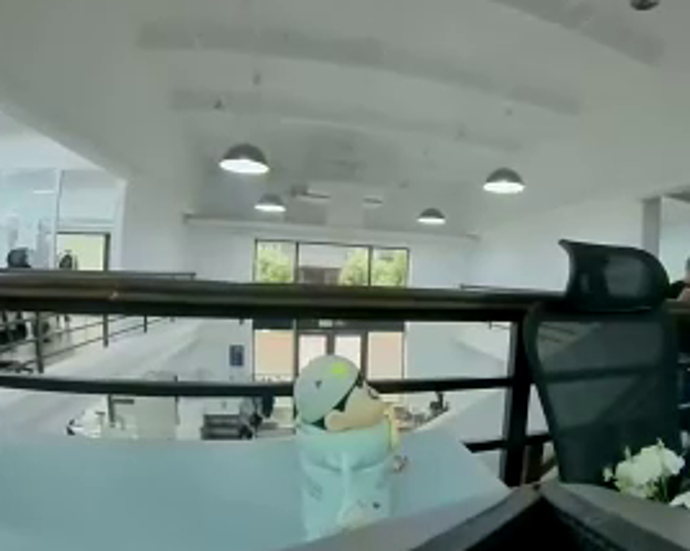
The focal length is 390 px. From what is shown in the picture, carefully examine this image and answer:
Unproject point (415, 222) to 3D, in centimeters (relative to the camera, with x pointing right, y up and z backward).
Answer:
(118.0, 91.4, -650.2)

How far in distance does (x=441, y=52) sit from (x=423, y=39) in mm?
283

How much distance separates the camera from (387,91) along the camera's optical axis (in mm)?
4637

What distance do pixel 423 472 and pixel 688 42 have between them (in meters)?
4.82

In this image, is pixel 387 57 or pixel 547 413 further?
pixel 387 57

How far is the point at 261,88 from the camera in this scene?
15.600ft

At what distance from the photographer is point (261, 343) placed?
6.96 m

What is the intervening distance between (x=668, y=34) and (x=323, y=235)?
17.811 ft

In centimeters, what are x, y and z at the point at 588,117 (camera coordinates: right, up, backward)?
(324.5, 229.2, -445.8)

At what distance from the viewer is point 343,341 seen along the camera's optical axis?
6551 millimetres

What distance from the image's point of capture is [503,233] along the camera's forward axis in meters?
5.85

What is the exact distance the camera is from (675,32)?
2.61m

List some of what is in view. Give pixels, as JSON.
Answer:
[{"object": "black railing", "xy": [19, 297]}]

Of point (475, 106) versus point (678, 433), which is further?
point (475, 106)

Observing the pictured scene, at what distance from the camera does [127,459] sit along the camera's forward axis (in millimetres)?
562

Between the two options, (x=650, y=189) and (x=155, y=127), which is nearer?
(x=650, y=189)

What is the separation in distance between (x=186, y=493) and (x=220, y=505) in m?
0.06

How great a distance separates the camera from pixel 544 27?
3.18 m
